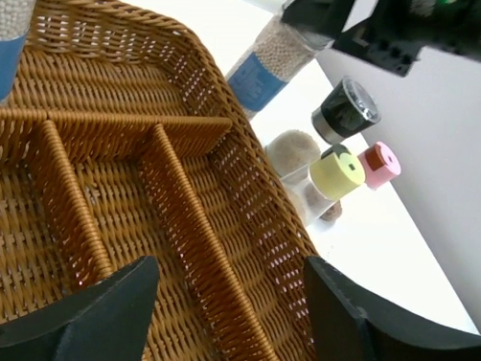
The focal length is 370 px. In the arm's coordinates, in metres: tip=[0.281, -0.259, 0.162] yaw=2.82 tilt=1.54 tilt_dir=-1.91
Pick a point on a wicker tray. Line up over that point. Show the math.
Wicker tray: pixel (121, 155)
Spot straight below the gripper: (103, 354)
Offset right in the image ~ -0.026 m, ignoring height (the point only appears right of the landing spot because of the viewpoint)
Offset up in the image ~ 0.154 m
Image right, in the arm's axes = (cos(yaw), sin(yaw)) = (cos(2.82), sin(2.82)) = (-0.949, 0.316)
Image up, in the arm's axes = (-sin(yaw), cos(yaw)) = (-0.316, -0.949)
Move = offset right * image right + offset up * image up = -0.026 * (-0.949, 0.316) + 0.154 * (-0.316, -0.949) = (-0.024, -0.154) m
New position = tip + move = (0.281, -0.259) + (-0.024, -0.154) = (0.257, -0.413) m
Length of the move = sqrt((-0.024)**2 + (-0.154)**2) = 0.156 m
Lined up before the move (within 0.02 m)? 0.156 >= 0.02, so no
